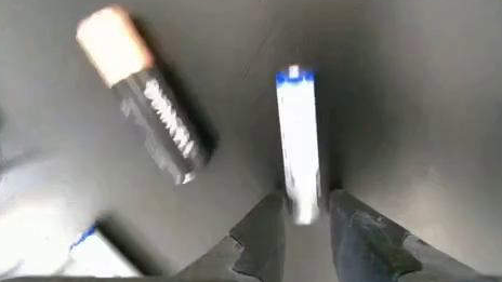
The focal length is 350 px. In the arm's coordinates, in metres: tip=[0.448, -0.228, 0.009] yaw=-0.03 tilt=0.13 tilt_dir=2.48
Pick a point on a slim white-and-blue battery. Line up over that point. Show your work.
Slim white-and-blue battery: at (296, 139)
Going straight down, the gripper lands at: (304, 206)
Gap right in the image ≈ -0.003 m
Gap up in the image ≈ 0.023 m
Image right, in the arm's axes = (cos(yaw), sin(yaw)) = (cos(-0.03), sin(-0.03)) = (1.000, -0.030)
Image up, in the arm's axes = (-sin(yaw), cos(yaw)) = (0.030, 1.000)
Move = gap right × image right + gap up × image up = -0.003 × (1.000, -0.030) + 0.023 × (0.030, 1.000) = (-0.002, 0.023) m
Target = tip + move = (0.448, -0.228) + (-0.002, 0.023) = (0.446, -0.205) m
Distance to move = √((-0.002)² + 0.023²) = 0.023 m
Lined up before moving (within 0.02 m)? 0.023 ≥ 0.02, so no
